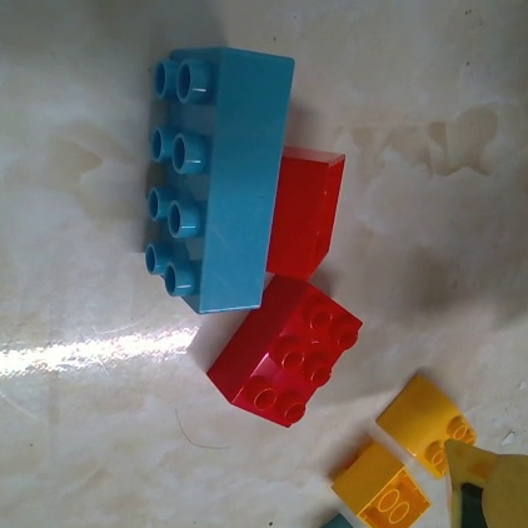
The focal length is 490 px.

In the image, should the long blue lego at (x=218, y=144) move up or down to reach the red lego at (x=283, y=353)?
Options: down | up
down
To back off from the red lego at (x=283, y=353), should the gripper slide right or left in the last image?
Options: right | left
left
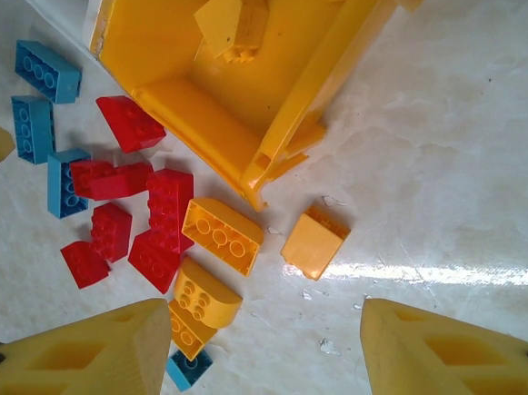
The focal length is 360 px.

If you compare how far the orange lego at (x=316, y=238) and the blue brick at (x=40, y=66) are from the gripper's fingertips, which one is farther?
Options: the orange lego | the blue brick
the blue brick
